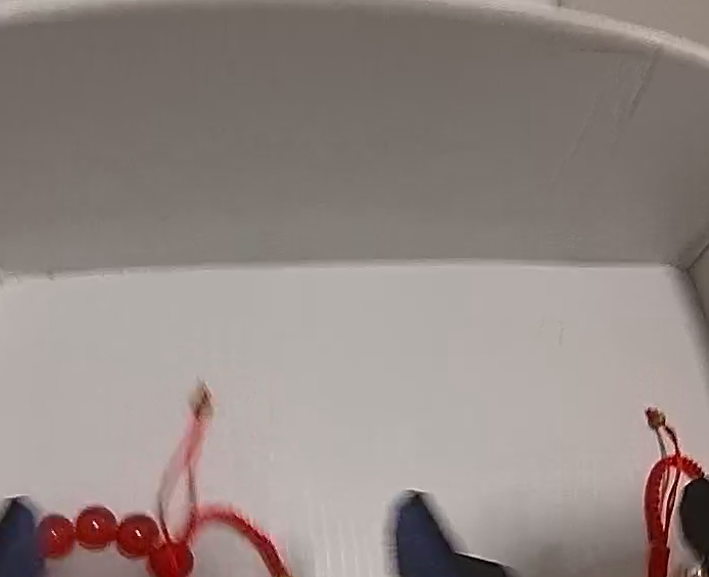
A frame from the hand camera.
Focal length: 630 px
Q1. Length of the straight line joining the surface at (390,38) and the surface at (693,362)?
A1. 200 mm.

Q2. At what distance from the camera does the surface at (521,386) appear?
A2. 237 mm.

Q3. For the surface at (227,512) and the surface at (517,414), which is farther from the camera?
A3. The surface at (517,414).

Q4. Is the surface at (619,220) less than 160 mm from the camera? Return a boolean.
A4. False

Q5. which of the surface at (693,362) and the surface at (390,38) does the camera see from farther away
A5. The surface at (693,362).

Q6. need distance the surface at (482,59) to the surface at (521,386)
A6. 122 mm.

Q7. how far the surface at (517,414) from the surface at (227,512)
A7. 113 mm.

